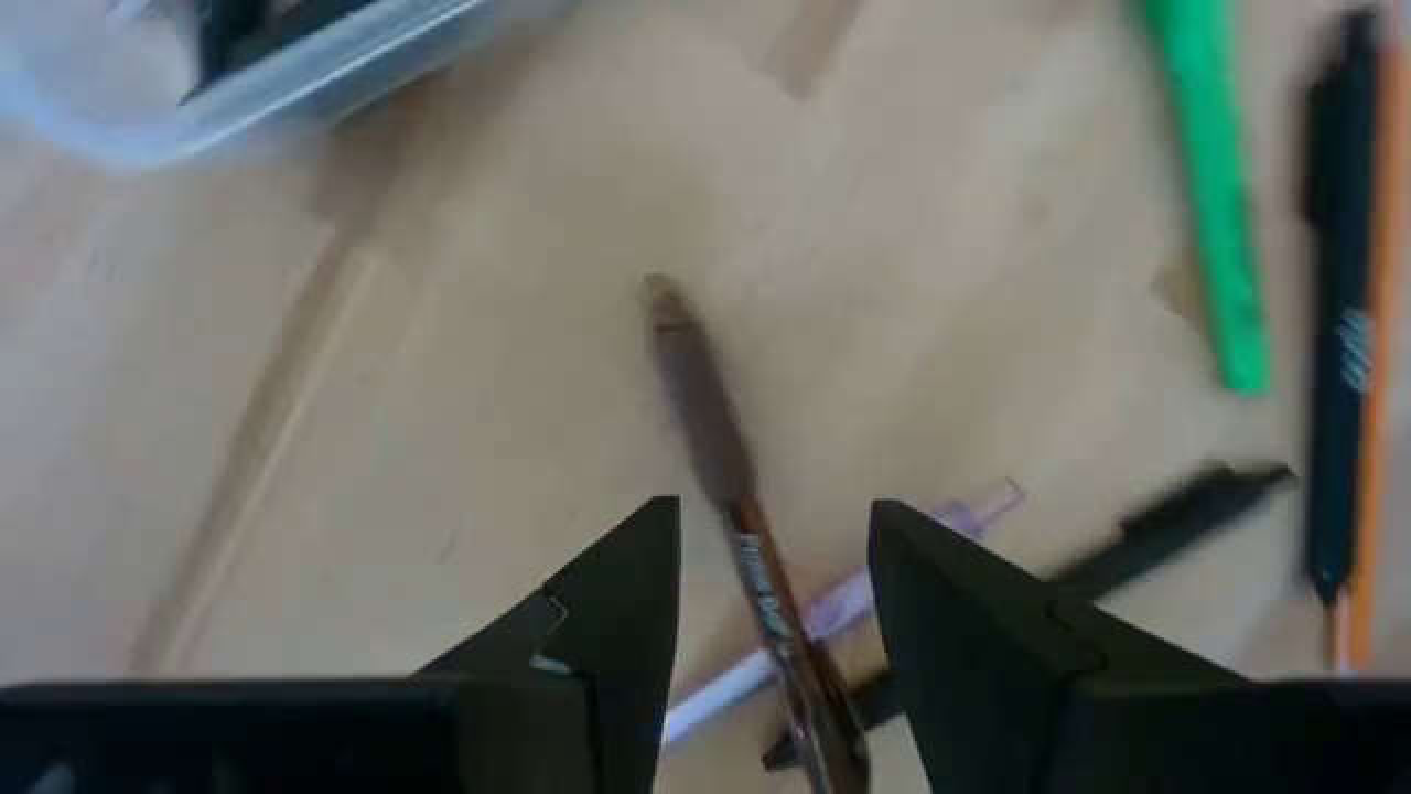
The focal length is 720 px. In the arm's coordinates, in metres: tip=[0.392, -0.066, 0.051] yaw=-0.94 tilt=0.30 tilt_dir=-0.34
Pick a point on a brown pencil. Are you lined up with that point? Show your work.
Brown pencil: pixel (711, 431)
Where the gripper would land: (710, 459)
Offset right in the image ≈ 0.000 m
Offset up in the image ≈ 0.006 m
Image right, in the arm's axes = (cos(yaw), sin(yaw)) = (cos(-0.94), sin(-0.94)) = (0.590, -0.808)
Image up, in the arm's axes = (-sin(yaw), cos(yaw)) = (0.808, 0.590)
Move = offset right · image right + offset up · image up = 0.000 · (0.590, -0.808) + 0.006 · (0.808, 0.590) = (0.005, 0.004) m
New position = tip + move = (0.392, -0.066) + (0.005, 0.004) = (0.397, -0.062) m
Length of the move = √(0.005² + 0.004²) = 0.006 m
Lined up (within 0.02 m)? 0.006 < 0.02, so yes
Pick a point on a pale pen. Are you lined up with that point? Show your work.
Pale pen: pixel (845, 605)
Where the gripper would land: (710, 459)
Offset right in the image ≈ 0.033 m
Offset up in the image ≈ -0.039 m
Image right, in the arm's axes = (cos(yaw), sin(yaw)) = (cos(-0.94), sin(-0.94)) = (0.590, -0.808)
Image up, in the arm's axes = (-sin(yaw), cos(yaw)) = (0.808, 0.590)
Move = offset right · image right + offset up · image up = 0.033 · (0.590, -0.808) + (-0.039) · (0.808, 0.590) = (-0.012, -0.050) m
New position = tip + move = (0.392, -0.066) + (-0.012, -0.050) = (0.380, -0.116) m
Length of the move = √((-0.012)² + (-0.050)²) = 0.051 m
Lined up (within 0.02 m)? 0.051 ≥ 0.02, so no
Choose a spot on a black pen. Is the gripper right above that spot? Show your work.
Black pen: pixel (1147, 548)
Where the gripper would land: (710, 459)
Offset right in the image ≈ 0.113 m
Offset up in the image ≈ -0.030 m
Image right, in the arm's axes = (cos(yaw), sin(yaw)) = (cos(-0.94), sin(-0.94)) = (0.590, -0.808)
Image up, in the arm's axes = (-sin(yaw), cos(yaw)) = (0.808, 0.590)
Move = offset right · image right + offset up · image up = 0.113 · (0.590, -0.808) + (-0.030) · (0.808, 0.590) = (0.042, -0.109) m
New position = tip + move = (0.392, -0.066) + (0.042, -0.109) = (0.434, -0.175) m
Length of the move = √(0.042² + (-0.109)²) = 0.117 m
Lined up (within 0.02 m)? 0.117 ≥ 0.02, so no
